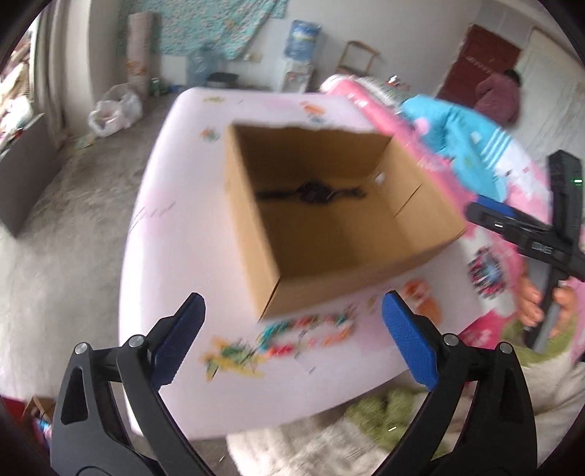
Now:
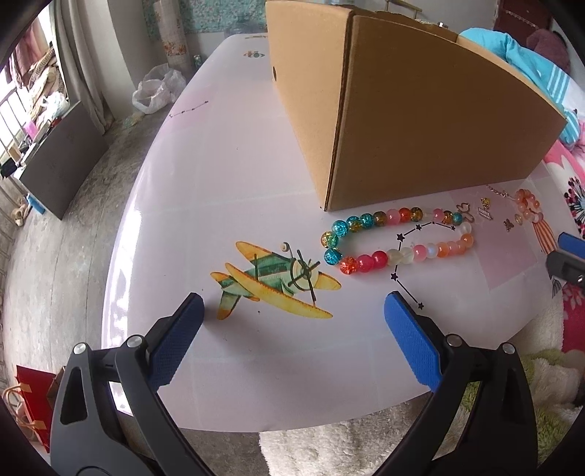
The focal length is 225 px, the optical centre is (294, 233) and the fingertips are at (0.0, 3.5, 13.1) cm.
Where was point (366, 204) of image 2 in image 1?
[284, 315]
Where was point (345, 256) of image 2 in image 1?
[270, 347]
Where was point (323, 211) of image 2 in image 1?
[258, 320]
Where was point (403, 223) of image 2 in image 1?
[304, 326]
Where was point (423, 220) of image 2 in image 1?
[317, 323]
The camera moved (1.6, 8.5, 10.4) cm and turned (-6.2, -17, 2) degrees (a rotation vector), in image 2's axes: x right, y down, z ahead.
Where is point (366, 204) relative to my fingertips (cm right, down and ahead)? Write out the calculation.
Same point in image 1: (284, 315)
Lens distortion: too large to triangulate
Estimated depth ≈ 14.0 cm
Right of the camera ≈ 4.7 cm
Down from the camera ≈ -1.9 cm
From the fingertips = (right, down, depth) - fingertips = (4.7, -1.9, 14.0) - (0.0, 3.5, 13.1) = (4.7, -5.4, 0.9) cm
Between the fingers? no
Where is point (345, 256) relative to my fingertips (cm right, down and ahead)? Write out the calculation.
Same point in image 1: (270, 347)
Lens distortion: too large to triangulate
Estimated depth ≈ 12.5 cm
Right of the camera = (x - centre x) · depth / focal length = (345 - 294) · 12.5 / 225 = 2.8 cm
Down from the camera = (y - centre y) · depth / focal length = (256 - 233) · 12.5 / 225 = 1.3 cm
From the fingertips = (right, down, depth) - fingertips = (2.8, 1.3, 12.5) - (0.0, 3.5, 13.1) = (2.8, -2.2, -0.6) cm
Between the fingers? no
